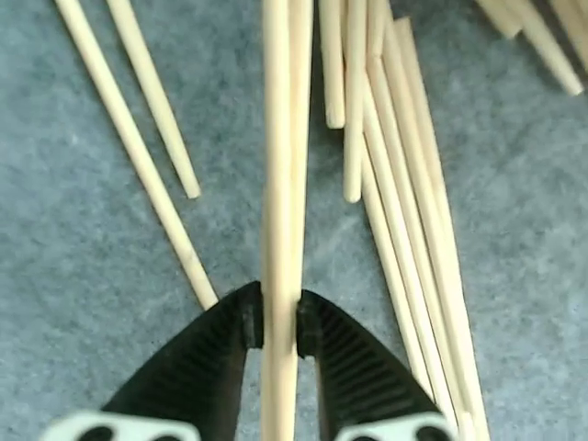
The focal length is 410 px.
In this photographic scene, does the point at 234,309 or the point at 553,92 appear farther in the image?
the point at 553,92

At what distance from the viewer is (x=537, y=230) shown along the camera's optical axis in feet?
0.489

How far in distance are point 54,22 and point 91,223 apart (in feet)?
0.205

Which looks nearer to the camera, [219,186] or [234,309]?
[234,309]

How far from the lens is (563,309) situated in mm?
158

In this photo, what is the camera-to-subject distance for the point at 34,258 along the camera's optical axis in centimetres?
14.2

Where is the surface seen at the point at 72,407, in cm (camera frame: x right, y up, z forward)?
(-8.8, -7.1, 15.7)

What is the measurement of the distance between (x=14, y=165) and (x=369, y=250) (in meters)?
0.121

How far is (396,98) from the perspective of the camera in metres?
0.130

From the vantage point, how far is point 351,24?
0.124m

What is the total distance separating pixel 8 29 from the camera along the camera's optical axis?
123 mm

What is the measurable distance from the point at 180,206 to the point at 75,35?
0.192ft

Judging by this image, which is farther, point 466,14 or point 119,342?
point 119,342

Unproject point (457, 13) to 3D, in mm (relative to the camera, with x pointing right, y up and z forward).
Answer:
(48, 65, 129)

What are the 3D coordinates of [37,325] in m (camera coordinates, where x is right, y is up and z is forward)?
(-0.095, -0.037, 0.148)

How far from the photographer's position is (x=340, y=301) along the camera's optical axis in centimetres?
15.2

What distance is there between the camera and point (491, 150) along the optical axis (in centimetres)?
14.1

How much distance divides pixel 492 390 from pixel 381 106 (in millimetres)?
121

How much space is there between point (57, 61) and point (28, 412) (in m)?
0.129

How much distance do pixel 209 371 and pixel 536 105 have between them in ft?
0.427

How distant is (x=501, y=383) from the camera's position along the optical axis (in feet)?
0.542
